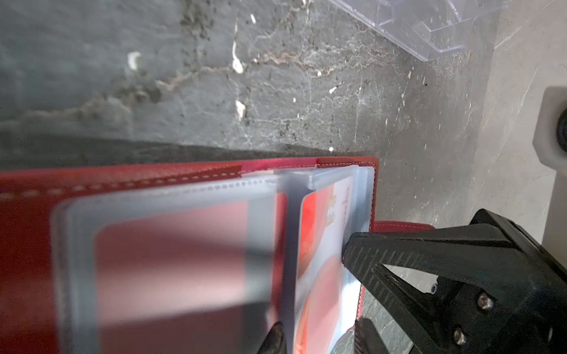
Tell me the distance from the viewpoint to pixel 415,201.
0.25 meters.
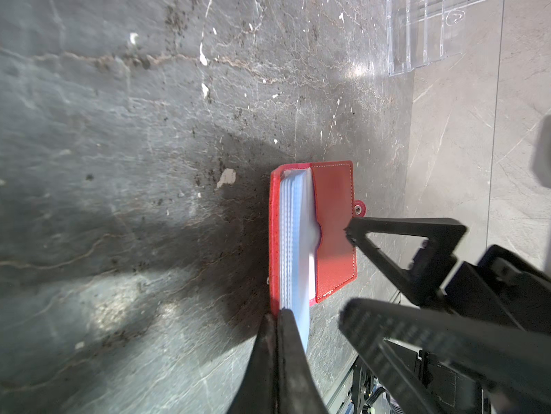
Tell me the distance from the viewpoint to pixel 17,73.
0.06 meters.
